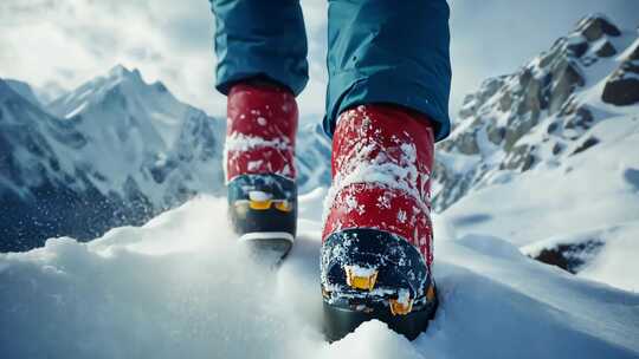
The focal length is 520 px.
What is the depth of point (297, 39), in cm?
74.6
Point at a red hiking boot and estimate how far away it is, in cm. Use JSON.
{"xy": [380, 223], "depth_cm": 53.6}
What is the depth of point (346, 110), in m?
0.581
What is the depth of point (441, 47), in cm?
58.1
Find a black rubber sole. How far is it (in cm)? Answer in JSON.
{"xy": [356, 318], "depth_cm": 52.2}
